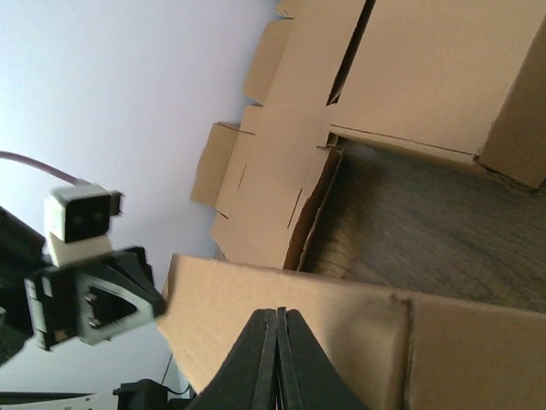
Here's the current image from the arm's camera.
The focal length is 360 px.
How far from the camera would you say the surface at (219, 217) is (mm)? 787 millimeters
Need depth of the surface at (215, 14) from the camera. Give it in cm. 70.8 centimeters
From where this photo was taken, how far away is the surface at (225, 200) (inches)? 30.3 inches
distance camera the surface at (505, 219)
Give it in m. 0.247 meters
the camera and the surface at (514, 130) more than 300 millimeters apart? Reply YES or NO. NO
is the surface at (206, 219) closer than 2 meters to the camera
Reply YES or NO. YES
